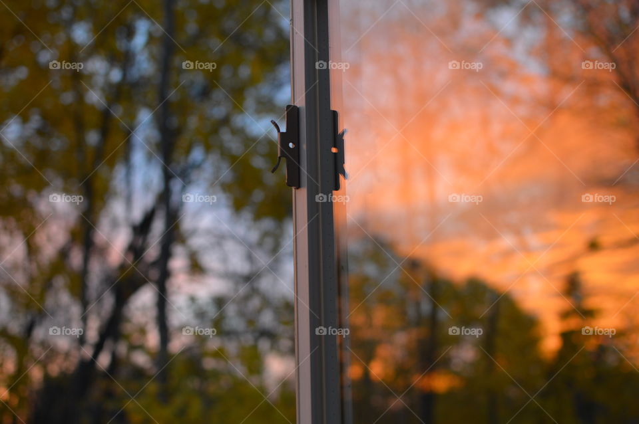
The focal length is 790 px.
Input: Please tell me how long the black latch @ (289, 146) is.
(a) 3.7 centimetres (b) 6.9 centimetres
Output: (b)
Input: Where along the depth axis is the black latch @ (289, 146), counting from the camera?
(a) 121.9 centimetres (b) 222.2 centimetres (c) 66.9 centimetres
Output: (c)
